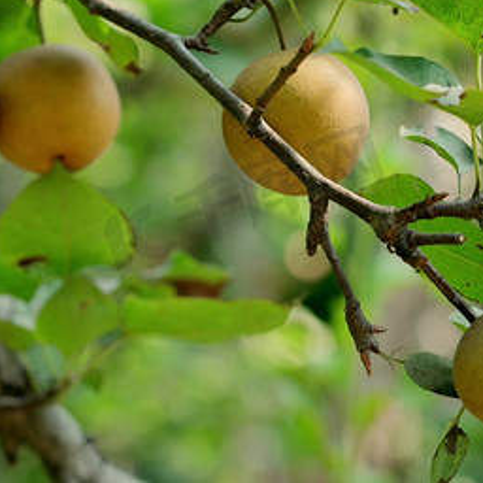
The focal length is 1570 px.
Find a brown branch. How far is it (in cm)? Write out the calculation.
Location: (342, 282)
Endpoints: (310, 195), (370, 374)
Size in pixels = sqrt((370 - 310)**2 + (374 - 195)**2) = 189 px
Physical size ~ 9.0 cm
Depth = focal length * physical size / size in pixels = 1570 * 9.0 / 189 = 74.8 cm
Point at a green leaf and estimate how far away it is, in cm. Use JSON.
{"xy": [429, 83], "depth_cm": 77.9}
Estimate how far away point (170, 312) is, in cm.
102.4
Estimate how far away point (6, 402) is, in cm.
115.2
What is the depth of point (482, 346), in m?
0.746
